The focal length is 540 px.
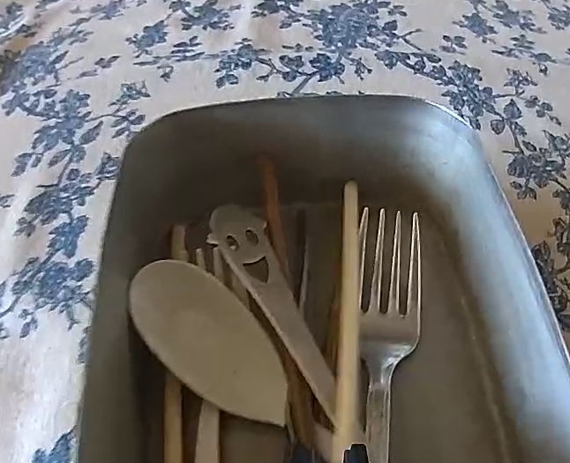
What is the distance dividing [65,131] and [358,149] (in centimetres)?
17.1

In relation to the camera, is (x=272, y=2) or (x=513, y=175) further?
(x=272, y=2)

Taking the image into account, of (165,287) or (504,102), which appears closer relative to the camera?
(165,287)

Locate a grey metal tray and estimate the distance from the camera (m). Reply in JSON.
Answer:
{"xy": [534, 294], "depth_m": 0.137}

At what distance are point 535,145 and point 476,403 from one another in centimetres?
15.7

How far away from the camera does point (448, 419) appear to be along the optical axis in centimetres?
16.3

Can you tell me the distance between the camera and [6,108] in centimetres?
31.0

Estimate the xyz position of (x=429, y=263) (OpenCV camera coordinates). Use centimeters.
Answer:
(5.6, 1.2, 20.7)

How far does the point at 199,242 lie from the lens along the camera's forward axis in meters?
0.213

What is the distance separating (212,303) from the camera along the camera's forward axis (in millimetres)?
171

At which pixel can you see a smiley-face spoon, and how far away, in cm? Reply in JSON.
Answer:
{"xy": [242, 243], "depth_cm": 18.2}

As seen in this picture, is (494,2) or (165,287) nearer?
(165,287)

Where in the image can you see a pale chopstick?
[349,301]

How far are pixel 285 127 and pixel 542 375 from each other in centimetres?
12.6

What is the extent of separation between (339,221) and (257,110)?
0.057 m

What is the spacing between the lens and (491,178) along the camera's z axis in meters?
0.165

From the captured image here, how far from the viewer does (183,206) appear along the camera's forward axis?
0.212 metres

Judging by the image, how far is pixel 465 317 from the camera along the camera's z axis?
19.0cm

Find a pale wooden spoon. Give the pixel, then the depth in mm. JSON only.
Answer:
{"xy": [206, 334], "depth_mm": 166}

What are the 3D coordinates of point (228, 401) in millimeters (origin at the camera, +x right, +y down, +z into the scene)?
(-17, 51, 157)

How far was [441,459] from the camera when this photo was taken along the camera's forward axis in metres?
0.154
